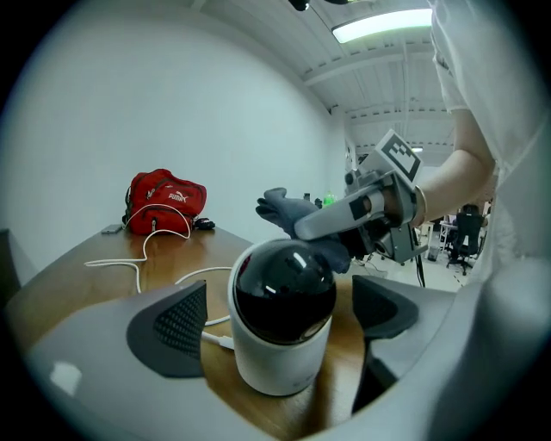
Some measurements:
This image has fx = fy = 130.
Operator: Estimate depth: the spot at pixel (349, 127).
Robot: 7.4 feet.
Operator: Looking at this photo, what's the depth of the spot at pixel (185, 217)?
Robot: 1.6 feet.
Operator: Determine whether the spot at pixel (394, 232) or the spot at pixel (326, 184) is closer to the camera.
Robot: The spot at pixel (394, 232).
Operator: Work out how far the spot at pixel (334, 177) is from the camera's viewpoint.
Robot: 7.0 feet.
